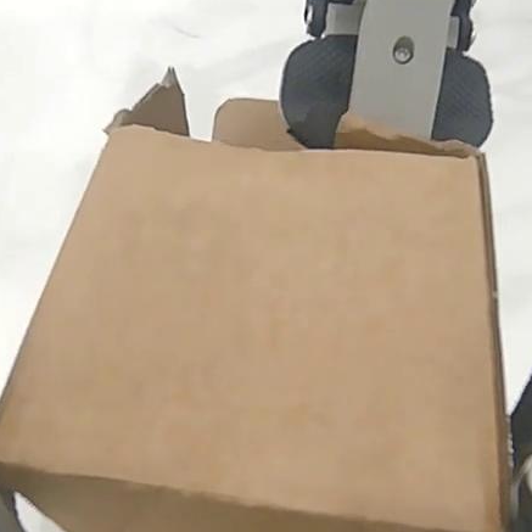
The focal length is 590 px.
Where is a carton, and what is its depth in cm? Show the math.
Pixel: (266, 330)
Opposite edges: (36, 307), (502, 380)
Size in the image = sqrt((502 - 36)^2 + (380 - 307)^2) = 472 px
Real size: about 7.9 cm
Distance = focal length * real size / size in the image = 590 * 7.9 / 472 = 9.9 cm
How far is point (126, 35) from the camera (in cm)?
29.2
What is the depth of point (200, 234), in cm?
11.0
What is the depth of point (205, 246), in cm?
10.8
